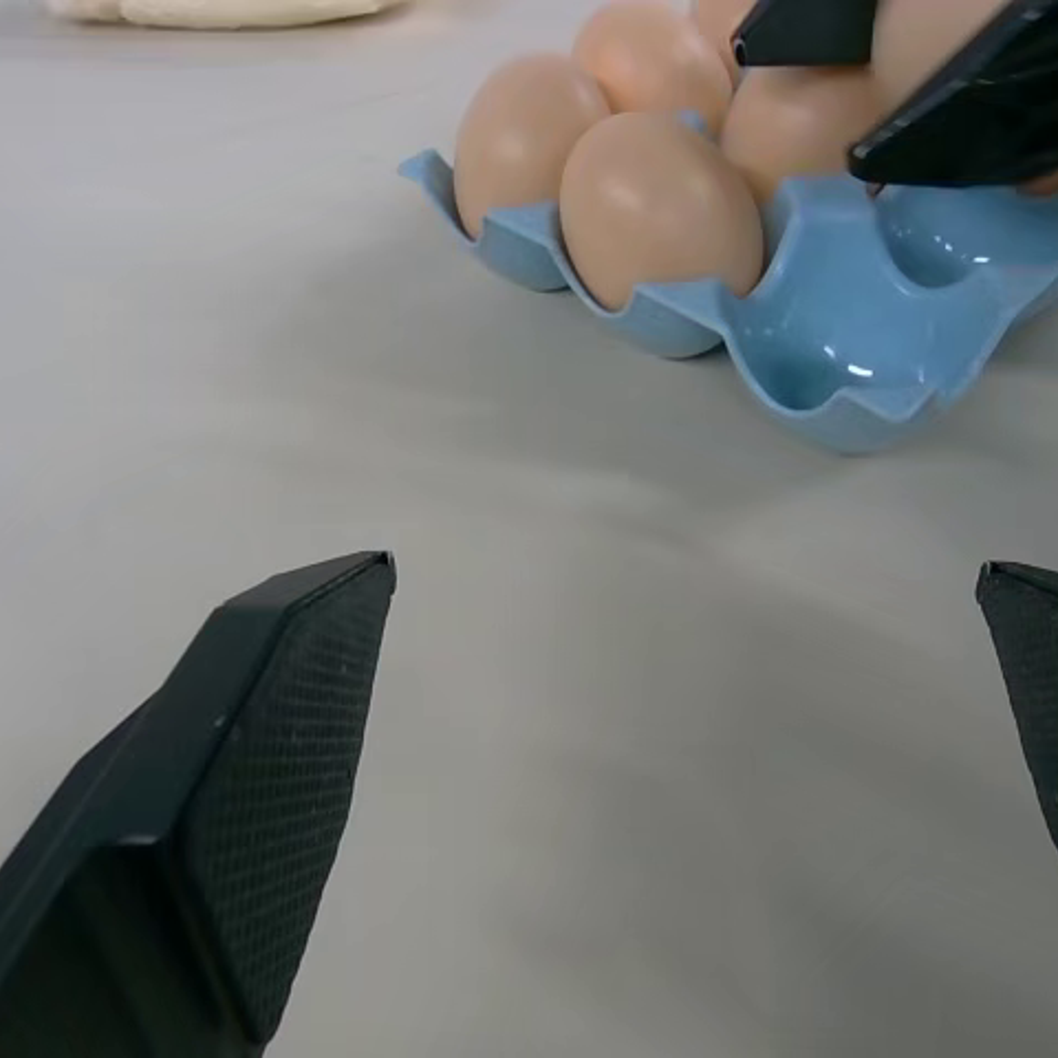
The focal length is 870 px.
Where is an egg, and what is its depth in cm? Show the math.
Location: (655, 203)
Edge pixels: (560, 218), (751, 195)
Span in pixels = √((751 - 560)² + (218 - 195)²) = 192 px
Real span ≈ 3.9 cm
Distance = focal length · real span / span in pixels = 870 · 3.9 / 192 = 17.7 cm
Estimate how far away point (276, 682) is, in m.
0.069
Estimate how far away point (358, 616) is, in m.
0.091
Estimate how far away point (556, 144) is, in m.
0.190
